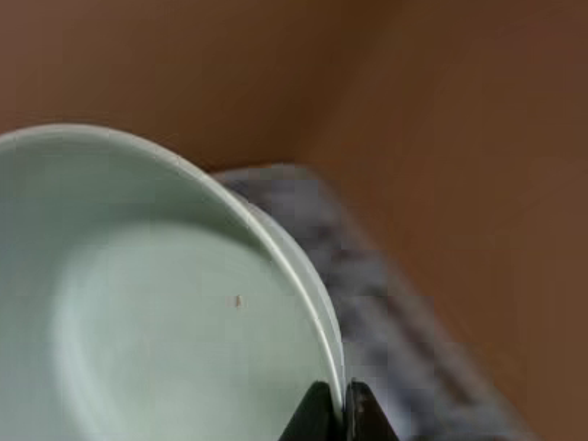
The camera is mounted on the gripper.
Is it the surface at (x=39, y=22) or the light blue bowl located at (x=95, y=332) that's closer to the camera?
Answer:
The light blue bowl located at (x=95, y=332).
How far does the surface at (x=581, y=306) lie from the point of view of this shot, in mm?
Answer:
423 mm.
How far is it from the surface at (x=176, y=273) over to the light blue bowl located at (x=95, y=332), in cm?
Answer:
3.9 cm.
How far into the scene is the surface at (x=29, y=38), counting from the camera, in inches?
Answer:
14.5 in.
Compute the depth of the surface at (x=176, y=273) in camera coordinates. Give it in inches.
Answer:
6.0 in.
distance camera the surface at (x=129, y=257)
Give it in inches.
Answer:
6.2 in.
